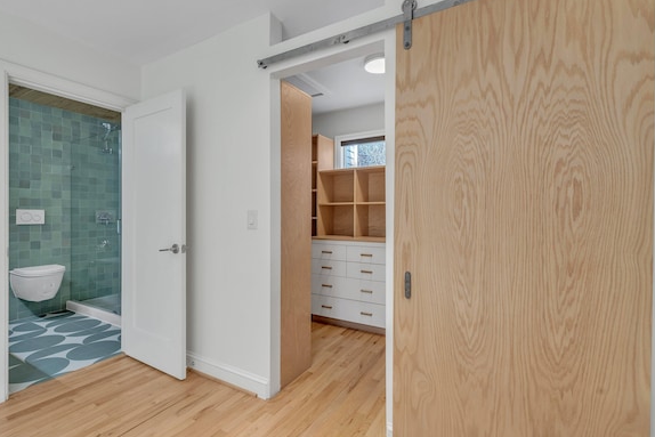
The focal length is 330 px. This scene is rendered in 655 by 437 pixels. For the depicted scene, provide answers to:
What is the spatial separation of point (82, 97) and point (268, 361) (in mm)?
2305

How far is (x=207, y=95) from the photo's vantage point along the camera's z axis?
91.0 inches

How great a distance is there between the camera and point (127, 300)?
8.58 feet

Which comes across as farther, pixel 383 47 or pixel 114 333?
pixel 114 333

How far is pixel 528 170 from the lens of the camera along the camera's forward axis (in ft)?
4.23

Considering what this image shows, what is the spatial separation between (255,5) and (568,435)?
8.41 ft

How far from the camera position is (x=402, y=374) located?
154 centimetres

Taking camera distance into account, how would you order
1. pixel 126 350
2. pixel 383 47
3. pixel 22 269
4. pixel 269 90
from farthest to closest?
pixel 22 269, pixel 126 350, pixel 269 90, pixel 383 47

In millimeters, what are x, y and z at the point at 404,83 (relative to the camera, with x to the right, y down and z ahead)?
(351, -621, 1522)

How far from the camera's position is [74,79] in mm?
2264

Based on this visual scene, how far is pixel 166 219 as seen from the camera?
231 centimetres

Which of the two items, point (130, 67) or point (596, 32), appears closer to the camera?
point (596, 32)

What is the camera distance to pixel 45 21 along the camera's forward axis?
205 cm

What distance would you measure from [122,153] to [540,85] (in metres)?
2.85

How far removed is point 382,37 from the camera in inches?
64.4

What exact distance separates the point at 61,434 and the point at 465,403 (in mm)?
2000

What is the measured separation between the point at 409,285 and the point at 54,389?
2.35 m

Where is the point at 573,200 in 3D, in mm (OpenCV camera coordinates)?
(881, -66, 1221)

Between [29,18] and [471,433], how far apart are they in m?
3.39

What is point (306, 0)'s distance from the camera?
6.34 ft

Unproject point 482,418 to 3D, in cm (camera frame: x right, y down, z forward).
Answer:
(63, 81, 137)

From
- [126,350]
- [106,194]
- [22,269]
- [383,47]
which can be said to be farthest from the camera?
[106,194]

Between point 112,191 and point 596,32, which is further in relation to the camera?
point 112,191
